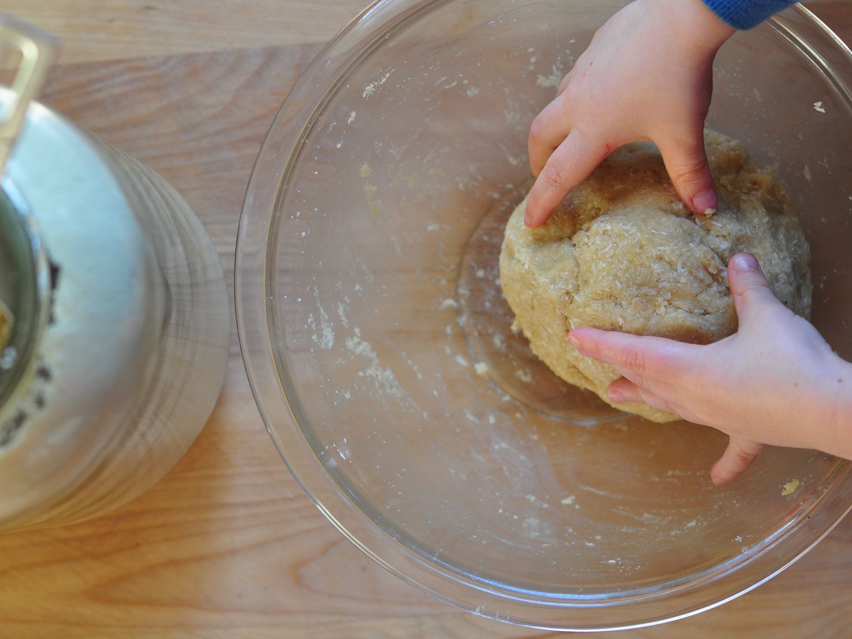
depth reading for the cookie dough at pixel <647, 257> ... 33 cm
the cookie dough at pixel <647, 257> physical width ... 13 cm
